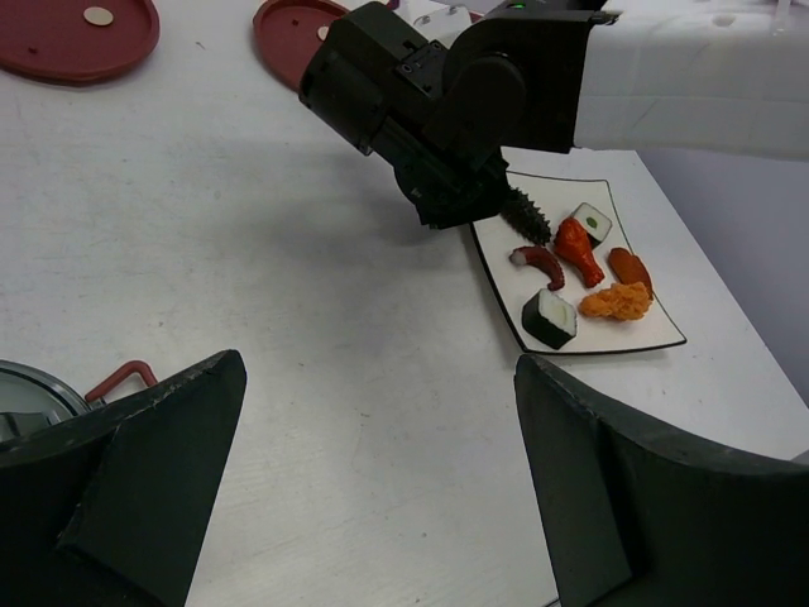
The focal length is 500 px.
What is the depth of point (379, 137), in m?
0.284
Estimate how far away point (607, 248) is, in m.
0.557
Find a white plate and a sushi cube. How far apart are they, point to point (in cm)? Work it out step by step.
White plate: pixel (602, 335), depth ≈ 47.7 cm
Sushi cube: pixel (549, 316), depth ≈ 41.9 cm
Difference in the image plane ≈ 7.2 cm
Depth difference = 47.7 - 41.9 = 5.8 cm
Straight-line distance = √(difference in the image plane² + depth difference²) = √(7.2² + 5.8²) = 9.2 cm
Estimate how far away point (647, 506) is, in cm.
7.1
